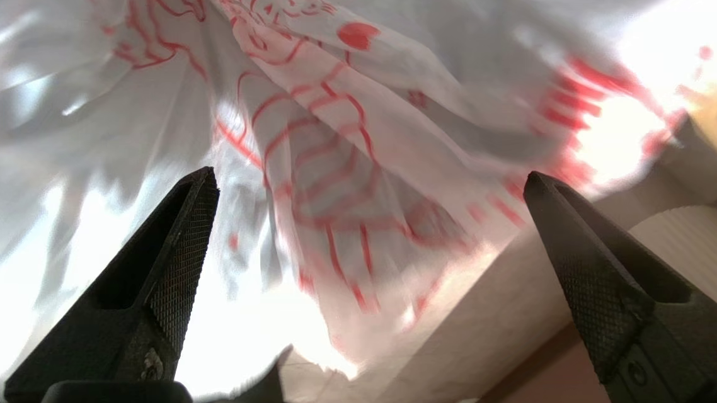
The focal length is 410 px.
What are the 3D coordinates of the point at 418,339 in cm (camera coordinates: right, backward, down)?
(12.6, -87.5, 29.5)

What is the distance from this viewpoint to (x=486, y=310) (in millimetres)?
855

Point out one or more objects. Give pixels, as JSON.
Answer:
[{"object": "printed film", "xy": [341, 129]}]

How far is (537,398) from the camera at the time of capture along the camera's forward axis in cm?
114.0

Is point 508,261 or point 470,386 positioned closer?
point 508,261

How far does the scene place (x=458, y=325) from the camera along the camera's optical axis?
87.2 centimetres

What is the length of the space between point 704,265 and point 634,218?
9.4 cm

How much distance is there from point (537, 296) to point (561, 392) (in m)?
0.387

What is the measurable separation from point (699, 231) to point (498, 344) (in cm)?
59.0

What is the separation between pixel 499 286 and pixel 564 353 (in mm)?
446

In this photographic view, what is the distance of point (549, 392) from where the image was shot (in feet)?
3.633

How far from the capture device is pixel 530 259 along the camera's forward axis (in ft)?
2.464

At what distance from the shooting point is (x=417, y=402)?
3.806ft

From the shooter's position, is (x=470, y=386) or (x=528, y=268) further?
(x=470, y=386)

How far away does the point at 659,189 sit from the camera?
21.82 inches

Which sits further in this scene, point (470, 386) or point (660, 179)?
point (470, 386)

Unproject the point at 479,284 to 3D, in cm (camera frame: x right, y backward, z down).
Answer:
(22.5, -77.4, 15.7)

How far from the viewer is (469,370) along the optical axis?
3.552 feet
